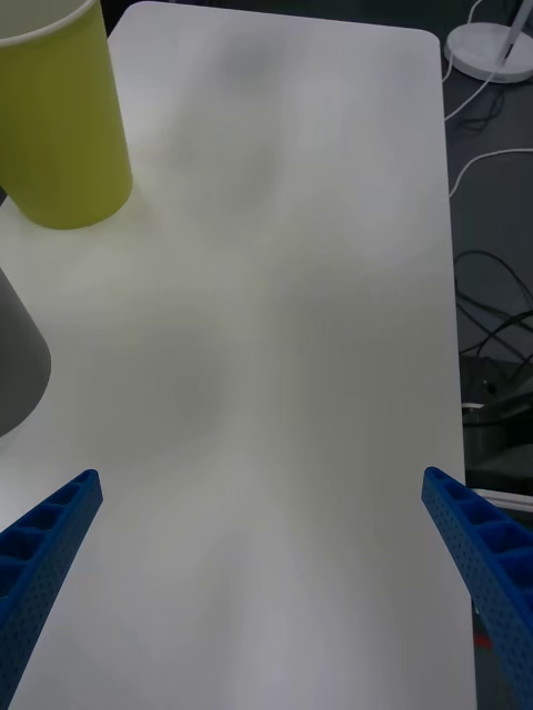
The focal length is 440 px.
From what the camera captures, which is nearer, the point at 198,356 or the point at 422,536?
the point at 422,536

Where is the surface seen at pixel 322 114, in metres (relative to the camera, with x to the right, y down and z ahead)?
(0.093, -0.388, 0.694)

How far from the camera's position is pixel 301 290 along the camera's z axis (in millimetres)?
528

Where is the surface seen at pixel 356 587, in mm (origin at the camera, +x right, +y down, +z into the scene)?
(80, 201, 378)

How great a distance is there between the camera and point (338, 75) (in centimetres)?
74.8

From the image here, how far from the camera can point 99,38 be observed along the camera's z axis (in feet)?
1.416

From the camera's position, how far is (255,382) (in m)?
0.468

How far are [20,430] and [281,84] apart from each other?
0.670 m

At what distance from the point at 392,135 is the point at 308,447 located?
1.702 ft

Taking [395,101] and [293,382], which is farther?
[395,101]

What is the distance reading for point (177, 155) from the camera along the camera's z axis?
0.641 meters

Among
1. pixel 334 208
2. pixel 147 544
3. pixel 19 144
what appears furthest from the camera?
pixel 334 208

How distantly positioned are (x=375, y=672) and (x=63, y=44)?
604 mm

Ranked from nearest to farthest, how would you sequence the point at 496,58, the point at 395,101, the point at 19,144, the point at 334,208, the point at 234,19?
the point at 19,144 → the point at 334,208 → the point at 395,101 → the point at 234,19 → the point at 496,58

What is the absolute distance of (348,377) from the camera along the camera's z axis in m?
0.474

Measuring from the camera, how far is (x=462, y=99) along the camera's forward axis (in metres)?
2.006

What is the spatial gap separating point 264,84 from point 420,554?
0.737m

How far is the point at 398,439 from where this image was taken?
441 millimetres

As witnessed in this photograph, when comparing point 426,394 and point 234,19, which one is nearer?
point 426,394

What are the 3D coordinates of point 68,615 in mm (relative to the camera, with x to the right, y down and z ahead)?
(-165, 217, 364)

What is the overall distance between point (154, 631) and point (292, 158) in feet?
2.000

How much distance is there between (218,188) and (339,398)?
1.144ft

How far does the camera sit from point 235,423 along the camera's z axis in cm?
44.6
